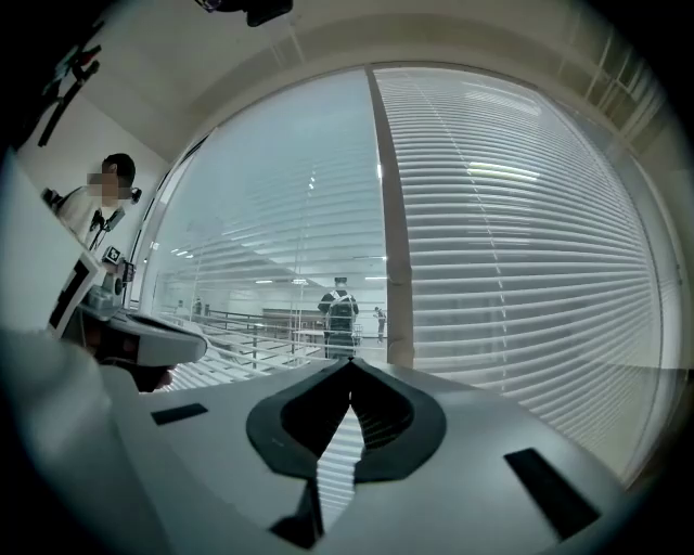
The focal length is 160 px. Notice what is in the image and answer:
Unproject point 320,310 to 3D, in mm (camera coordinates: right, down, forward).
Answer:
(-45, 58, 262)

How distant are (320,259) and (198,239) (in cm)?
42.3

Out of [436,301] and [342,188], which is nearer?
[436,301]

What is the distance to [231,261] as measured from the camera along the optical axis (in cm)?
33.0

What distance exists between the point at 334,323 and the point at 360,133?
41.8 cm

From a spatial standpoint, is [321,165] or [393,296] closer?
[393,296]

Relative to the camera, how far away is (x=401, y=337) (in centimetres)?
20.5

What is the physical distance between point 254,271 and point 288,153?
0.32 metres

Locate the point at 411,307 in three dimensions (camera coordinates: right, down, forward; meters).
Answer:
(0.086, 0.044, 0.212)

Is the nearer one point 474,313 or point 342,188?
point 474,313

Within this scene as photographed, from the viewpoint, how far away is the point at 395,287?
221mm

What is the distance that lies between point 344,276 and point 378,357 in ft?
0.43

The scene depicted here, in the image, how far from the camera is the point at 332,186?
300mm

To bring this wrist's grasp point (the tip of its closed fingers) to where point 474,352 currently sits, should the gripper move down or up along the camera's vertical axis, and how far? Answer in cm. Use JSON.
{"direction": "down", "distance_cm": 5.6}

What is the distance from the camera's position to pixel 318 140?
1.135ft

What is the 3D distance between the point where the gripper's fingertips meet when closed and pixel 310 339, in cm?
16.6

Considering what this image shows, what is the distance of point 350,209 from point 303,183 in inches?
5.43

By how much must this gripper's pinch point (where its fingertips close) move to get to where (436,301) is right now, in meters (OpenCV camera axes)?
(0.129, -0.016, 0.101)

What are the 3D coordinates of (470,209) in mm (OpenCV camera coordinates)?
(199, -107, 221)

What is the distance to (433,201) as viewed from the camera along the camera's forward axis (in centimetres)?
23.9

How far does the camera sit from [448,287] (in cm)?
20.8

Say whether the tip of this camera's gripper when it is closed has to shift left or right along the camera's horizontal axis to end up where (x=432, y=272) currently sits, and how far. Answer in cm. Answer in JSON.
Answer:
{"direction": "right", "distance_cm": 12.6}

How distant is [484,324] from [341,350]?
0.697 feet

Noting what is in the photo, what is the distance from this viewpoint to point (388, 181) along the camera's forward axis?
0.26 meters

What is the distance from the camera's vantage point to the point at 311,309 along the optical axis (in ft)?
0.88
